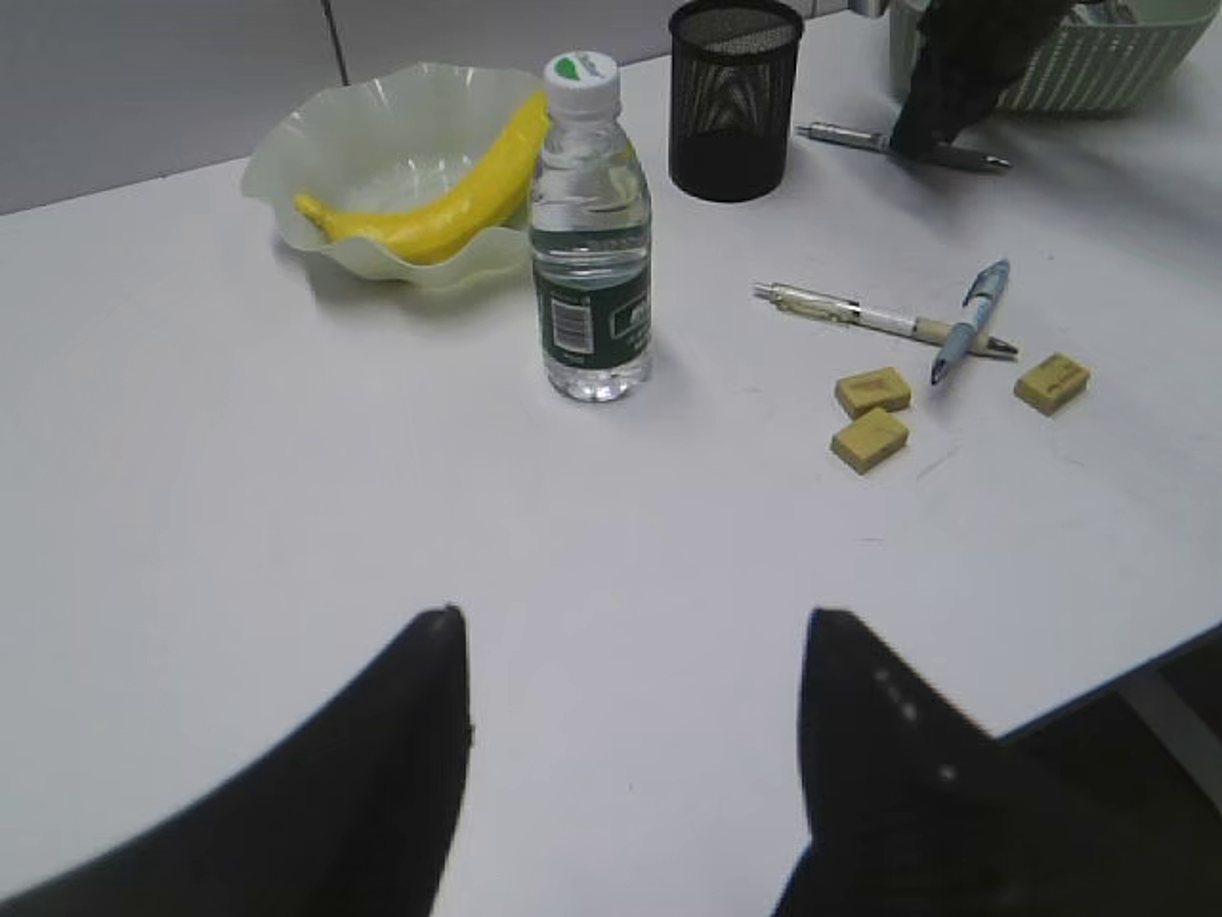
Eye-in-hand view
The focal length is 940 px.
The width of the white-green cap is 3 centimeters.
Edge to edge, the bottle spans 5 centimeters.
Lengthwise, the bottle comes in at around 17 centimeters.
